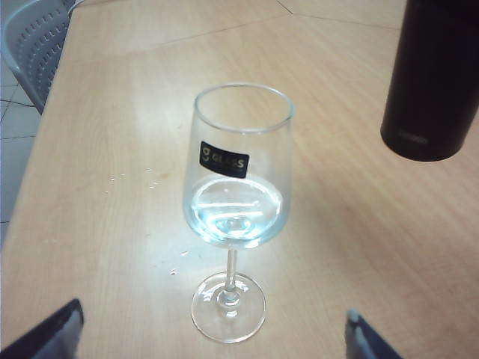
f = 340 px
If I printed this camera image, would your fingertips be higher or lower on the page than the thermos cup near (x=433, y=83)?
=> lower
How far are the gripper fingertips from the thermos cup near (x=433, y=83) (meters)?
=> 0.199 m
